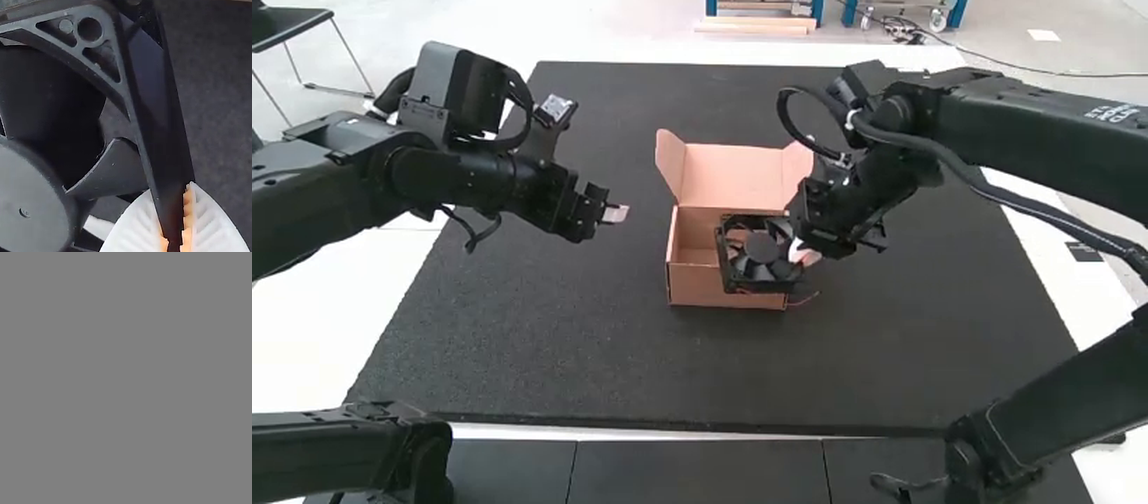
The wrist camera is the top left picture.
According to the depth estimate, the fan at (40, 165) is 122 mm from the camera.
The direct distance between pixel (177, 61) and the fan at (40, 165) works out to 164 mm.
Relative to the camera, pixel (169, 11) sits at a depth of 259 mm.
